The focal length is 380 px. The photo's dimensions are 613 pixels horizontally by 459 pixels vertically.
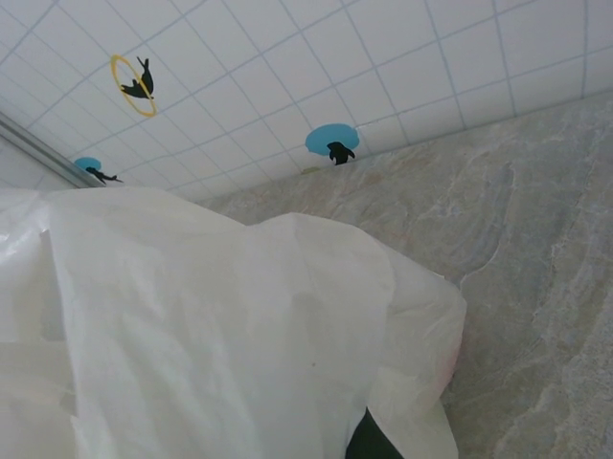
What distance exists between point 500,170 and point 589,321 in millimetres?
185

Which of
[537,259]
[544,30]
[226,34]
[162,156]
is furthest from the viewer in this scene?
[162,156]

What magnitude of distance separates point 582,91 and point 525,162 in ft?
0.381

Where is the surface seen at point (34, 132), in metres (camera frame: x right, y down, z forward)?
(-0.540, -0.192, 0.728)

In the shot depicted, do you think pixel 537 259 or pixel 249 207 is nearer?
pixel 537 259

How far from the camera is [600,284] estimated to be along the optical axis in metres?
0.298

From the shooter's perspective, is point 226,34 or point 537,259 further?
point 226,34

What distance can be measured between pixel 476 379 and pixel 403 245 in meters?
0.162

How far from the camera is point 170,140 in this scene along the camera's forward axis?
25.86 inches

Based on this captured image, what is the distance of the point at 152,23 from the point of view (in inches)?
18.77

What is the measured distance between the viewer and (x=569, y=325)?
0.963 ft

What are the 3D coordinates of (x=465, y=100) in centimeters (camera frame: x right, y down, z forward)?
(19.4, -16.1, 46.4)

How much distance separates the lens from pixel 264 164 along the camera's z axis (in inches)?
25.69

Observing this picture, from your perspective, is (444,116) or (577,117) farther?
(444,116)

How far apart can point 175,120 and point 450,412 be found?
0.562 m

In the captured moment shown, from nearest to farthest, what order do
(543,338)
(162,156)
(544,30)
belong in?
(543,338)
(544,30)
(162,156)

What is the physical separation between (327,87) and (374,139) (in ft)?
0.348

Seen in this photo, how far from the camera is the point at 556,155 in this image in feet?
1.262

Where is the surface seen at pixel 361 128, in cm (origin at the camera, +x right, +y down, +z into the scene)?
(7.4, -14.6, 54.0)

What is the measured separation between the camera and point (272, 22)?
43.9cm

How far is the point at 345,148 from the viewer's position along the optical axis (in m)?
0.580

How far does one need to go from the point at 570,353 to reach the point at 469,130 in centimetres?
28.9

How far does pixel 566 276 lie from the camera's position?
0.314m
